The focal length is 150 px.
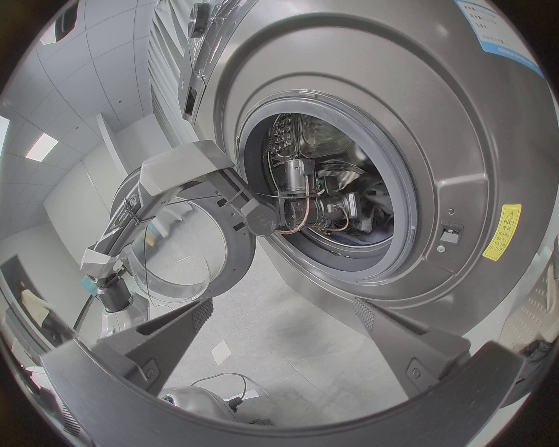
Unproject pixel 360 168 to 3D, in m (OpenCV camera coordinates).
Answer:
(0.236, -0.162, 0.400)

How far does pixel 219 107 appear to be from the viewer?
21.5cm

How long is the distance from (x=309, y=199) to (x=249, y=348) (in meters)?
0.618

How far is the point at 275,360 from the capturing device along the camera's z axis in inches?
16.69

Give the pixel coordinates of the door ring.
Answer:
(406,176)

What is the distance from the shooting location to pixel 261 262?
0.912m

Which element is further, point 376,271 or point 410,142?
point 376,271

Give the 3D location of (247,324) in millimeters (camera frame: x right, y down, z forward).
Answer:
(-151, 459, 596)

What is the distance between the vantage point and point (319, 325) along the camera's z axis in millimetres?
480

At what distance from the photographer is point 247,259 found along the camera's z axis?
0.443m

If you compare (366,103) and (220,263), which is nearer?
(366,103)

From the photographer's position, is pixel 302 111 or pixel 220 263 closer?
pixel 302 111

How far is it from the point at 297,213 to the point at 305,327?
47.3 centimetres

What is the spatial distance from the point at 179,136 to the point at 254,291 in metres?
2.689

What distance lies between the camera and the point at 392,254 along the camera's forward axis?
15.3 cm

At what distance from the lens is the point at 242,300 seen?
72.2 cm

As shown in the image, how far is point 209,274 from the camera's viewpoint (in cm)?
44.3

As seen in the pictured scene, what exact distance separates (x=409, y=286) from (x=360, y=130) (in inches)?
7.94
